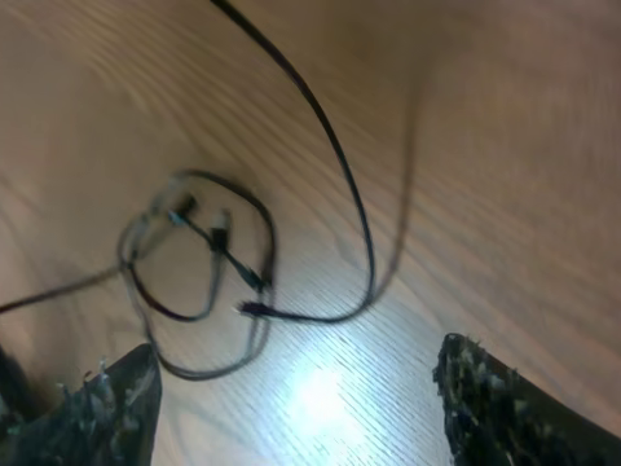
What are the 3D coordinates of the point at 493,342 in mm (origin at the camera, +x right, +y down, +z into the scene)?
(119, 71, 280)

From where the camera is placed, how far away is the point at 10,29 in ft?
1.836

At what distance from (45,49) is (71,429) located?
2.015ft

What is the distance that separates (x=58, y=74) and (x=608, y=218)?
1.912 feet

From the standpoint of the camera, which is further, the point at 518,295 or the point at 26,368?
the point at 26,368

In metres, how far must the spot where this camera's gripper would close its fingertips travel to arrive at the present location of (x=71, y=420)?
0.046

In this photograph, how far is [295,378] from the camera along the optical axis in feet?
1.126

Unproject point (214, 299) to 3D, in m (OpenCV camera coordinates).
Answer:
(-0.089, 0.061, 0.383)

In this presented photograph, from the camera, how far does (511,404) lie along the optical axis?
0.223ft

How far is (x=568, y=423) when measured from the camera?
0.205 feet

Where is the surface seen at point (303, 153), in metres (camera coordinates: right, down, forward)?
(-0.006, -0.066, 0.348)

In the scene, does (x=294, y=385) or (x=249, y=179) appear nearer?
(x=294, y=385)

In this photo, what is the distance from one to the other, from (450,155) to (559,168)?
6.6 cm

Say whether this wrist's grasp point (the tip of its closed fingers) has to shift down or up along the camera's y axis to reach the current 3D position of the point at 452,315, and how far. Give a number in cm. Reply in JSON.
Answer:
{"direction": "down", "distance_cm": 2.2}

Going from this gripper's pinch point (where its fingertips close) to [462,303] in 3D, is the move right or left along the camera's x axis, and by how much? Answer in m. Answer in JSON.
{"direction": "right", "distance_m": 0.108}

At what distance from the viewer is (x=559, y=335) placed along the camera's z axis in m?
0.264

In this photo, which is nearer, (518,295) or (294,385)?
(518,295)

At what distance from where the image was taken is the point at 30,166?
526 millimetres

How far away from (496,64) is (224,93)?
0.228m

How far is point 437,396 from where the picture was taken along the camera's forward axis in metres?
0.294

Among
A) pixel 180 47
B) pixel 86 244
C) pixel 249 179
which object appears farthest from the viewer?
pixel 86 244

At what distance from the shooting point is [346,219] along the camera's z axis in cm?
32.9

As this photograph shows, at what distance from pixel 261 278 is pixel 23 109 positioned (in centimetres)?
43.5

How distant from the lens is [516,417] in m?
0.066

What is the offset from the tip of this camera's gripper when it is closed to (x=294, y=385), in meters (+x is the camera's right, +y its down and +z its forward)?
(-0.008, 0.090, 0.249)

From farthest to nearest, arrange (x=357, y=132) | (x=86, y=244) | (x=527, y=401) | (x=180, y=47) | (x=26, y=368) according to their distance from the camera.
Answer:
(x=26, y=368) > (x=86, y=244) > (x=180, y=47) > (x=357, y=132) > (x=527, y=401)

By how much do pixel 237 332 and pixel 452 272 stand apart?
0.190 m
